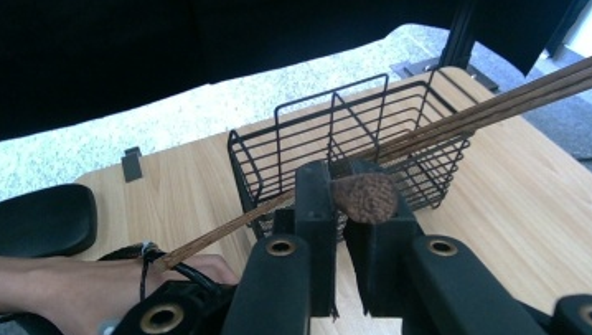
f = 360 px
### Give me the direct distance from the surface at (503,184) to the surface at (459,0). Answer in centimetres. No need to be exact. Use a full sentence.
The actual distance between the surface at (503,184) and the surface at (459,0) is close to 119 cm.

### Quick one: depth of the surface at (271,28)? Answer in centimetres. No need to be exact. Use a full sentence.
The camera is separated from the surface at (271,28) by 128 cm.

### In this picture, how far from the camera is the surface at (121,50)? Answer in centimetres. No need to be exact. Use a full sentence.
The distance between the lens and the surface at (121,50) is 109 cm.

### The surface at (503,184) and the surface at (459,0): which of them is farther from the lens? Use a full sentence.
Between the surface at (503,184) and the surface at (459,0), the object deeper in the scene is the surface at (459,0).

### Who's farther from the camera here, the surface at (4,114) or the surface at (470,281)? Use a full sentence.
When the surface at (4,114) and the surface at (470,281) are compared by camera distance, the farther is the surface at (4,114).

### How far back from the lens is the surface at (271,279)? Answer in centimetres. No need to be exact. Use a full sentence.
Seen from the camera, the surface at (271,279) lies at a depth of 6 cm.

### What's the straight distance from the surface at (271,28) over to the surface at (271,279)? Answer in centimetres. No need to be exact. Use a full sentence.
The real-world distance between the surface at (271,28) and the surface at (271,279) is approximately 133 cm.

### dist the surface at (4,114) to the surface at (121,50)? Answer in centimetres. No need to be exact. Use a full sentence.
The real-world distance between the surface at (4,114) and the surface at (121,50) is approximately 41 cm.

